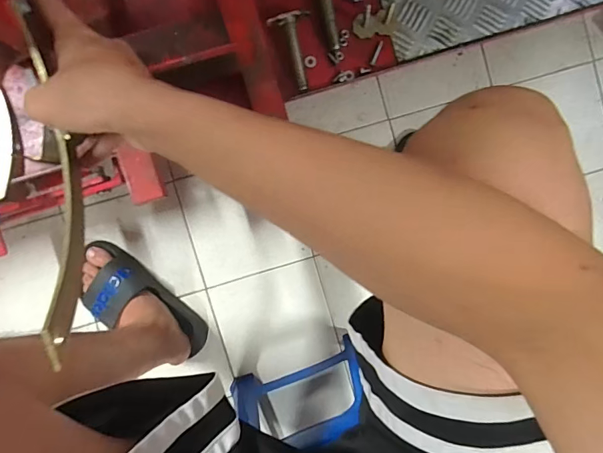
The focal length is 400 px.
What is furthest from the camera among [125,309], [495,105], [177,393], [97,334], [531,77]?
[531,77]

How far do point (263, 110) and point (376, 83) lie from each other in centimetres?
28.7

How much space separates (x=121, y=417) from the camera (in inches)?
15.16

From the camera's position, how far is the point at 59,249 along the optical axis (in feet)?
2.366

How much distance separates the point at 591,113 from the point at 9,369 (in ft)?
3.010

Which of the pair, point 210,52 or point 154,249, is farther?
point 154,249

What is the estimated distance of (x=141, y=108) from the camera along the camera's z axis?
23.4cm

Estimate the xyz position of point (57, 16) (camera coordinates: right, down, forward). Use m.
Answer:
(-0.170, -0.146, 0.279)

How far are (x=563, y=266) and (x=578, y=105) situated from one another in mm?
728

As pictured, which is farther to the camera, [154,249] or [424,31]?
[154,249]

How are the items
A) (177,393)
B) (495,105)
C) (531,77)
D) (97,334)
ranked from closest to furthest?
(495,105)
(177,393)
(97,334)
(531,77)

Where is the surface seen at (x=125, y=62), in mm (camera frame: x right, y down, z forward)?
(-112, -105, 257)

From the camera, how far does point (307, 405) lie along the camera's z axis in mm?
759

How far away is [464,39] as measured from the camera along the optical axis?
539 mm

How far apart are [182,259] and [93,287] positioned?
0.147 meters

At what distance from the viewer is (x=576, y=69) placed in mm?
720

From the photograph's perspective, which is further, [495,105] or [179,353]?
[179,353]

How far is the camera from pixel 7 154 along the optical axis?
51.5cm

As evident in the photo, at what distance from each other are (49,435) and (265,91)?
39.9cm

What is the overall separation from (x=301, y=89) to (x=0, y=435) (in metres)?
0.453

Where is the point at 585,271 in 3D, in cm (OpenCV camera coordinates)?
(11.3, 1.8, 16.0)

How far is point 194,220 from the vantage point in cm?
71.9

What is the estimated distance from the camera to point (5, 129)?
511 millimetres
